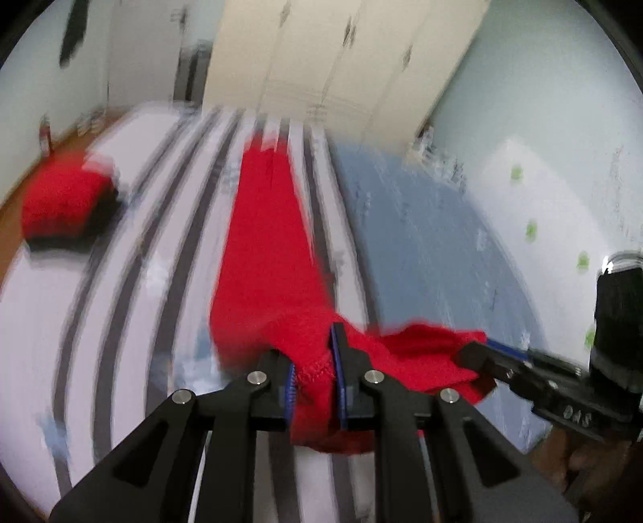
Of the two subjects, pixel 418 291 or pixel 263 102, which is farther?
pixel 263 102

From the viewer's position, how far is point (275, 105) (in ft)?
4.164

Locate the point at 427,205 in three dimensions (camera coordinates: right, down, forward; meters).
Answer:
(0.487, -0.254, 0.976)

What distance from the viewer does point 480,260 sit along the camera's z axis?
2.828 feet

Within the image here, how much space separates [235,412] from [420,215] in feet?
3.160

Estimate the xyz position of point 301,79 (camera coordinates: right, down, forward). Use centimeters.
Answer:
(-8.0, -108.1, 115.5)

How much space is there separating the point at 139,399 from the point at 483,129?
2079 millimetres

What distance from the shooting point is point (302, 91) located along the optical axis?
4.009 ft

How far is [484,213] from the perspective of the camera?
1.231m

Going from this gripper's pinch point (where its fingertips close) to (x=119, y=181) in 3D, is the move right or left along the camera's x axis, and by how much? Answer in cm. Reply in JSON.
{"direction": "left", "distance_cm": 55.2}

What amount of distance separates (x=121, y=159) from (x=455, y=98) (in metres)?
2.248

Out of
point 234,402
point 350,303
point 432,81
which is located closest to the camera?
point 234,402

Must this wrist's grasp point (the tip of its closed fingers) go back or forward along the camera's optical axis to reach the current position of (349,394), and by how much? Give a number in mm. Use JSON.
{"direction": "back", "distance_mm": 58}

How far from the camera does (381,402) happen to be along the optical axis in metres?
0.067

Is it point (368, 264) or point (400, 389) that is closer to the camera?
point (400, 389)

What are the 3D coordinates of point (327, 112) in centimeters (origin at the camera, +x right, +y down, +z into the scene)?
(7.6, -95.0, 134.8)

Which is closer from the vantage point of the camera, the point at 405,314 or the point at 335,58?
the point at 405,314

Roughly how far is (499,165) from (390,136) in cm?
77.9

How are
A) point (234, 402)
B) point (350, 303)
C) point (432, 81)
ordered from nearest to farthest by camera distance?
point (234, 402)
point (350, 303)
point (432, 81)

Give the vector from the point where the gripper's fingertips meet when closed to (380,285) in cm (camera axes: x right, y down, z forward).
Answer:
(16.0, 1.7, 46.4)

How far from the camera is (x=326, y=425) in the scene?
0.082m

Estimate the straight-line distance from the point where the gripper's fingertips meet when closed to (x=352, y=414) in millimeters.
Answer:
67

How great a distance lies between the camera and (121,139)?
61.6 centimetres

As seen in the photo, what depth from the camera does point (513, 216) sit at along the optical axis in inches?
40.32

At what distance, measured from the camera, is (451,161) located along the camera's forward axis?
1549 millimetres

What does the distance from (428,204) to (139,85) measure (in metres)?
2.326

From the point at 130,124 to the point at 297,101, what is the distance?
0.969 metres
